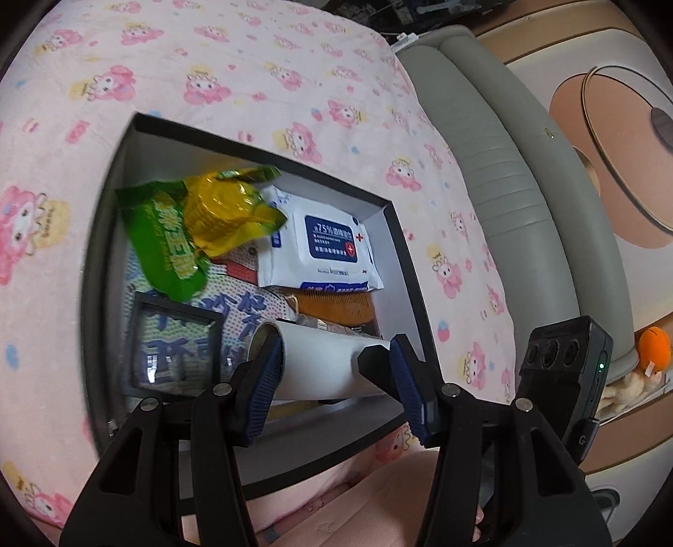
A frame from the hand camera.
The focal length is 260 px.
<question>Let me know whether the spot at <390, 428> is farther from the camera than 0.1 meters. Yes or no?</question>
<answer>yes</answer>
<question>Let me know whether the spot at <543, 180> is farther from the camera than 1 meter. Yes or no?</question>
<answer>no</answer>
<question>Let me know whether the spot at <384, 132> is farther from the camera than 0.25 meters. Yes or no?</question>
<answer>yes</answer>
<question>Let me know whether the spot at <339, 109> is farther from the camera than 0.2 meters. Yes or no?</question>
<answer>yes</answer>
<question>Let me know whether the spot at <447, 123> is farther from the camera than 1.3 meters. Yes or no?</question>
<answer>no</answer>
<question>Let me know whether the spot at <184, 395> is farther from the camera than 0.1 meters. Yes or no?</question>
<answer>yes</answer>
<question>distance from camera to the spot at <250, 326>?</question>
<answer>0.197 meters</answer>
<question>Q: distance between the spot at <447, 123> and the spot at <250, 326>?</question>
<answer>0.879 meters</answer>
